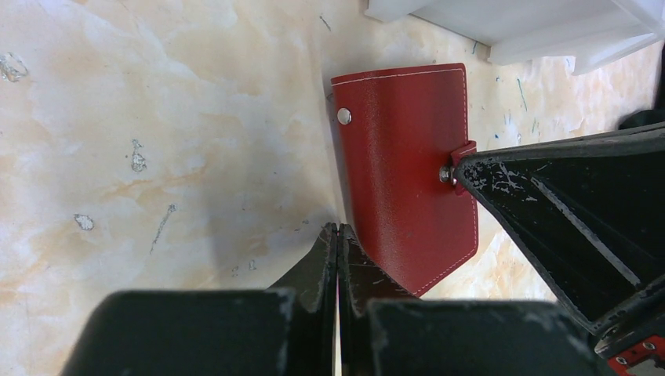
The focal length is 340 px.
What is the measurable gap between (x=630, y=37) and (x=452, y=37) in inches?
3.13

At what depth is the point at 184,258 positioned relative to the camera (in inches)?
4.81

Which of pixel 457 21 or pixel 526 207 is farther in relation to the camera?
pixel 457 21

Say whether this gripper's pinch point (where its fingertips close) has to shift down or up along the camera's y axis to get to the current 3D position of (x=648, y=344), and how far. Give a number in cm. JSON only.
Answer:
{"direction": "down", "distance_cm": 2.4}

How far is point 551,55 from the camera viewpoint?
0.607ft

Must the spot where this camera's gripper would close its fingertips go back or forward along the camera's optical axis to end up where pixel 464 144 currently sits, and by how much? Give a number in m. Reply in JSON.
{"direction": "forward", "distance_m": 0.024}

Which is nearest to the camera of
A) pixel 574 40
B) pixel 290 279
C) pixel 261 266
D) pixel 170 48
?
pixel 290 279

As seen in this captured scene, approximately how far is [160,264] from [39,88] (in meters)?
0.064

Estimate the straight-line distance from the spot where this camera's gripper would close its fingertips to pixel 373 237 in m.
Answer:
0.016

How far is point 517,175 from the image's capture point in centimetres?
13.2

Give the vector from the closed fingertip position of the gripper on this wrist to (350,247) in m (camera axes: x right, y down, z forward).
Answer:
(0.004, 0.001, -0.035)

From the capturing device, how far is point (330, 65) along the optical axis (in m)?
0.147

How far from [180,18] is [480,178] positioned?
131 mm

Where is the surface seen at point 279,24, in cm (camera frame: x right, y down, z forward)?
(-2.3, -6.5, 13.3)

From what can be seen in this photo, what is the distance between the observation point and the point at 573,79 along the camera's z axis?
26.1cm

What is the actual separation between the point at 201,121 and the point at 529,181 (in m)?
0.124

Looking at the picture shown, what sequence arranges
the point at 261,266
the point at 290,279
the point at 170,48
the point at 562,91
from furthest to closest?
the point at 562,91
the point at 261,266
the point at 170,48
the point at 290,279

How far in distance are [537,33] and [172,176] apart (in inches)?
7.09

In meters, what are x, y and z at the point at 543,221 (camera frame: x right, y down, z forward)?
(0.078, 0.013, 0.127)

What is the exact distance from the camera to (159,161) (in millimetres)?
115

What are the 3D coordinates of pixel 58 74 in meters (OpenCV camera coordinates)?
(-0.083, -0.034, 0.099)

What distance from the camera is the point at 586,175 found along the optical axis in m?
0.113

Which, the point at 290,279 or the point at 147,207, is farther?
the point at 147,207

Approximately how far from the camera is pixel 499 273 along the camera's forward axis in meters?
0.231

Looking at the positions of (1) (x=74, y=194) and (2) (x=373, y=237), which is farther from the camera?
(2) (x=373, y=237)

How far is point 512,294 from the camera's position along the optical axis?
0.246 m

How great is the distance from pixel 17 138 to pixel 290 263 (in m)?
0.098
